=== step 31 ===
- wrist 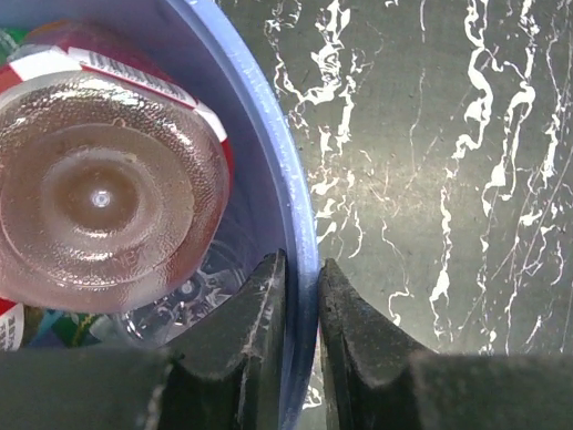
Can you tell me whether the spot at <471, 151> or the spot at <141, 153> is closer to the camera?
the spot at <141, 153>
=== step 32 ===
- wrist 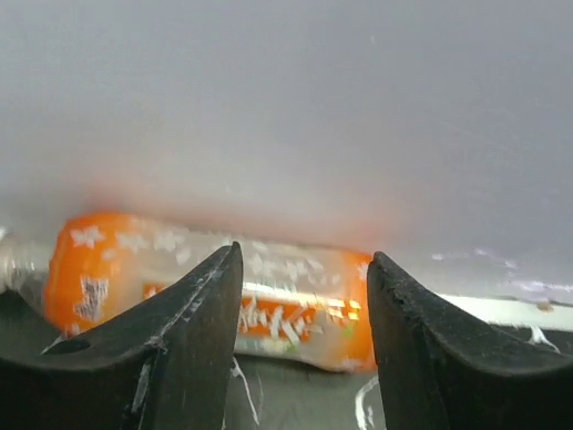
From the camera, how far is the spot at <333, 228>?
~265 mm
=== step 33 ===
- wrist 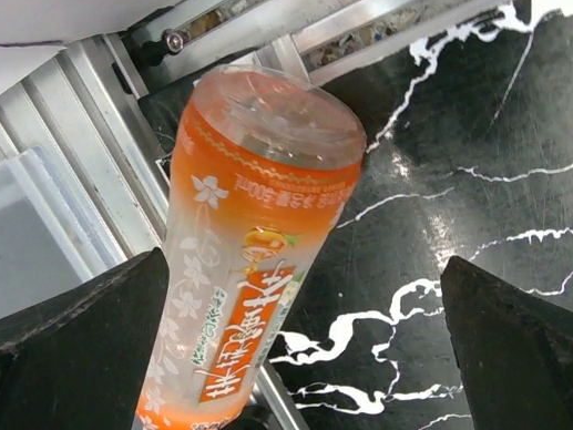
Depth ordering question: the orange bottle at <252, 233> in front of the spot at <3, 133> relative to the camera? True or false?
true
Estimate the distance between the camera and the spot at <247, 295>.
~176 mm
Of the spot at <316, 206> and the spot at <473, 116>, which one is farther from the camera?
the spot at <473, 116>
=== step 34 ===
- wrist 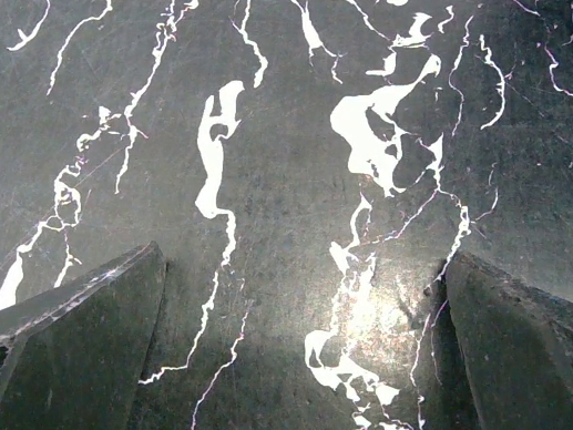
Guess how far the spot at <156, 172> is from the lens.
~165 mm
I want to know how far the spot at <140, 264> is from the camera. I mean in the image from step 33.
~133 mm
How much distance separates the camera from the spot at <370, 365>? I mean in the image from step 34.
~142 mm
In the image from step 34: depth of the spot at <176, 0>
~187 mm
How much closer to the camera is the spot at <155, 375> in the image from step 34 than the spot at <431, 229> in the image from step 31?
270 mm
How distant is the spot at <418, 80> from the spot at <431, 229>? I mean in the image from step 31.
~130 mm
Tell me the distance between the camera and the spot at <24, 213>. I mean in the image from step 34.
~162 mm
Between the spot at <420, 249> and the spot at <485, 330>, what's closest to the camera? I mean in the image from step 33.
the spot at <485, 330>
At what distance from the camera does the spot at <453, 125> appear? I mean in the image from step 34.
~165 mm
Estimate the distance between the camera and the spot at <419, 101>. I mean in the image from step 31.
~406 mm
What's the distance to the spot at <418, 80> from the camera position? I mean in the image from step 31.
~404 mm
